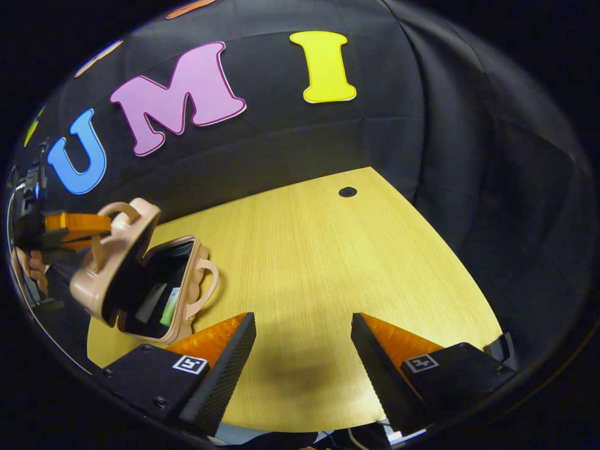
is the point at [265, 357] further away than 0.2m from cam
Yes.
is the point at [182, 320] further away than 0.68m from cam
No.
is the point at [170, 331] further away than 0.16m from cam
Yes.
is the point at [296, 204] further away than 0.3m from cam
Yes.
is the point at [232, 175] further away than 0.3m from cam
Yes.
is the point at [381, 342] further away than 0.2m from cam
No.
